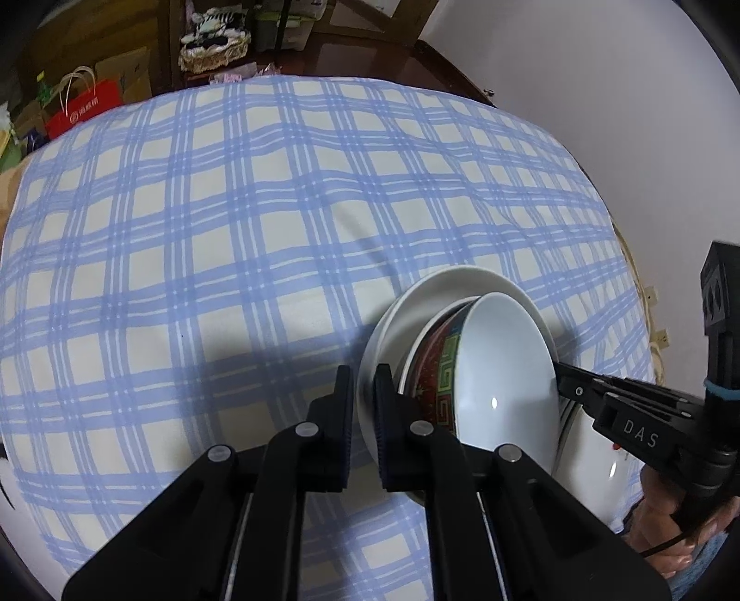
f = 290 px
Check: the patterned bowl at (440, 364) nearer than 0.053 meters to camera? Return a boolean.
false
Let me know the depth of the spot at pixel (519, 382).
0.150 meters
Is the checked cloth at (231, 230) nearer the camera than the spot at pixel (588, 217), or is it the reverse?
the checked cloth at (231, 230)
By what amount is the spot at pixel (399, 64) deeper than the spot at pixel (168, 266)?
1.112 meters
At what distance from the camera does the spot at pixel (179, 246) appear?
0.157 meters
